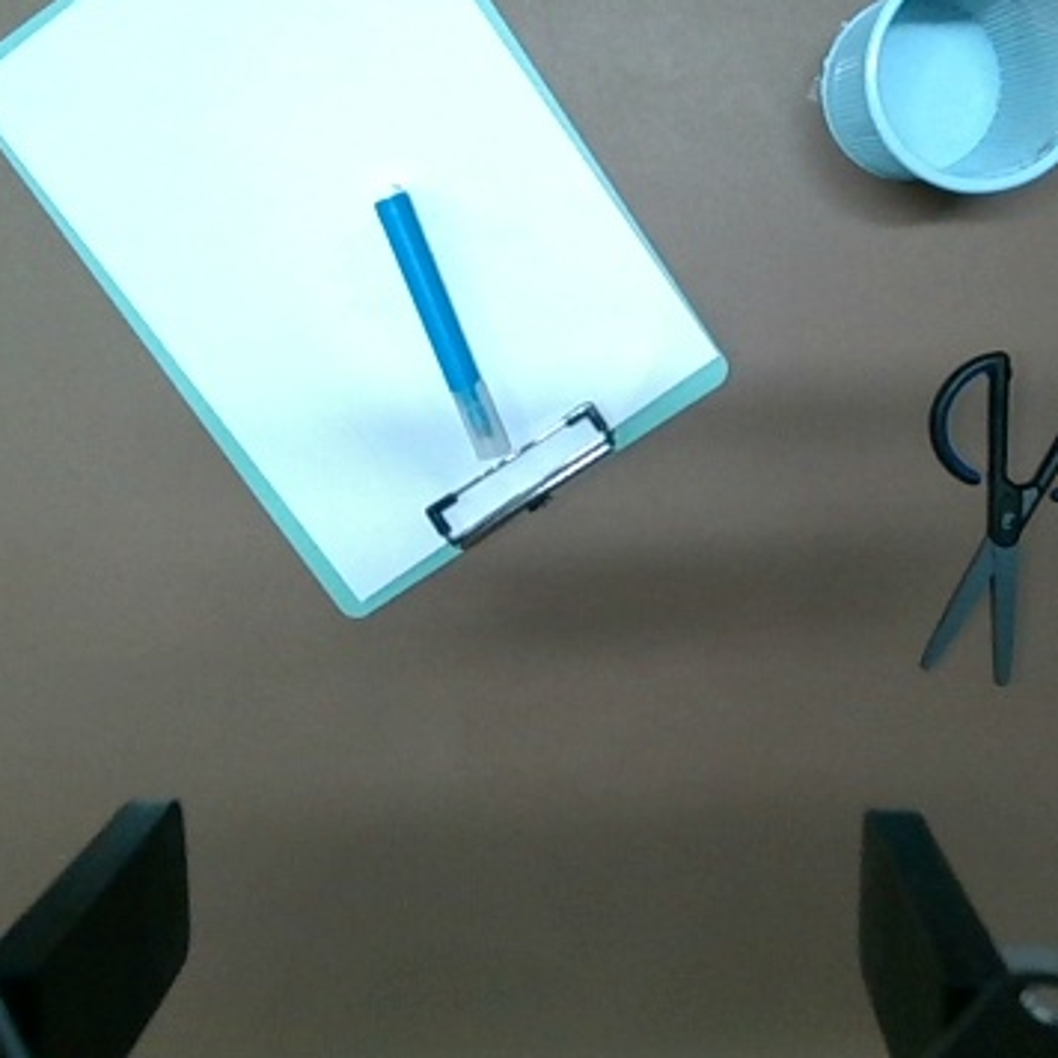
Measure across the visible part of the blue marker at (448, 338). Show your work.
Real size ≈ 12.8 cm
Edges: (390, 197), (496, 455)
Size in pixels = √((496 − 390)² + (455 − 197)²) = 279 px
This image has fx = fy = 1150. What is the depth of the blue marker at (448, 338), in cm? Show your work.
Distance from the camera = focal length × real size ÷ size in pixels = 1150 × 12.8 ÷ 279 = 52.8 cm
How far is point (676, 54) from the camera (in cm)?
51.8
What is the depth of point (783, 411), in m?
0.547
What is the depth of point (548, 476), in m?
0.544
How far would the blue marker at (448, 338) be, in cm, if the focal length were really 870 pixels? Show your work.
Distance from the camera = focal length × real size ÷ size in pixels = 870 × 12.8 ÷ 279 = 39.9 cm
